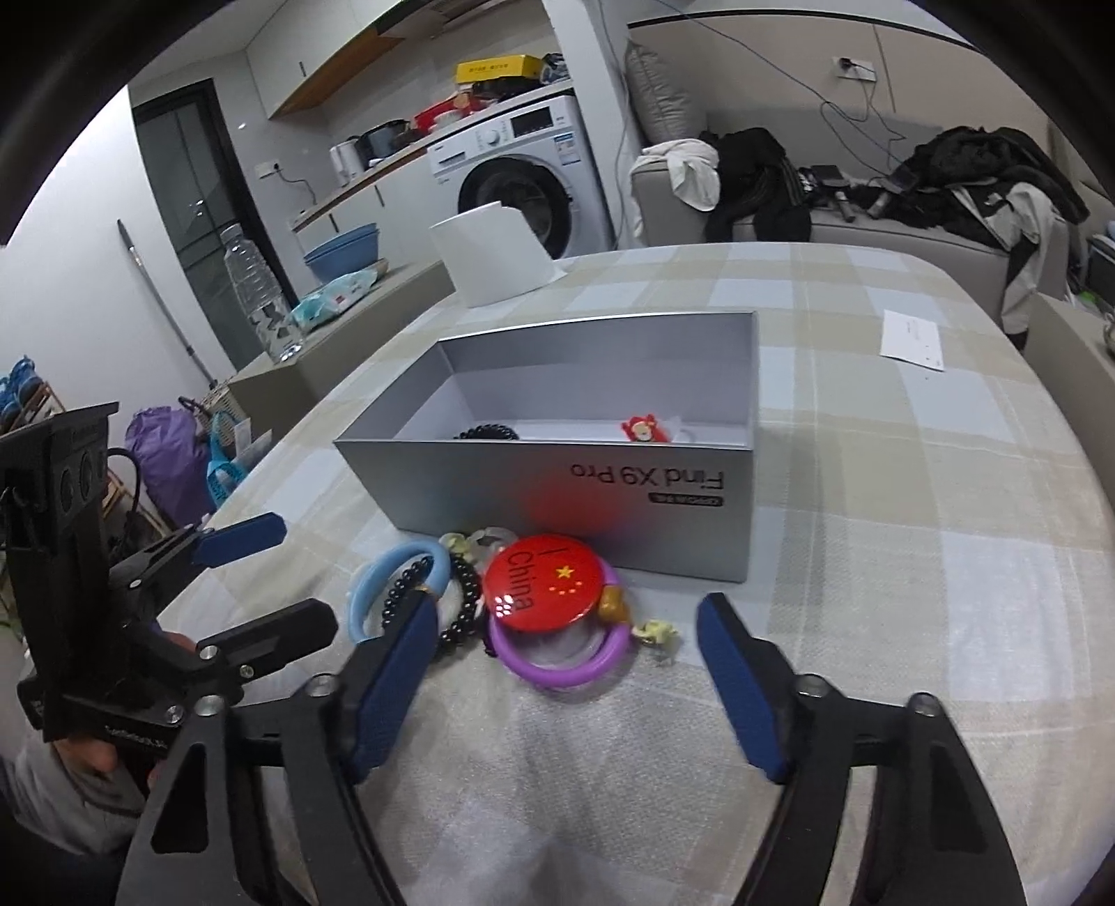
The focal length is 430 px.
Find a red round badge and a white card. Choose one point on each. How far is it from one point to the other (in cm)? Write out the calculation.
Red round badge: at (543, 583), depth: about 14.5 cm
White card: at (911, 341), depth: about 22.7 cm
Difference in the image plane: about 29.4 cm
Depth difference = 22.7 - 14.5 = 8.2 cm
Distance = sqrt(difference in the image plane^2 + depth difference^2) = sqrt(29.4^2 + 8.2^2) = 30.5 cm
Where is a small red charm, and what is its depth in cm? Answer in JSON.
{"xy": [644, 429], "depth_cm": 19.6}
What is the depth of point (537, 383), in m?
0.241
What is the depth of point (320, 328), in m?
0.544
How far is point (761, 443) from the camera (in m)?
0.199
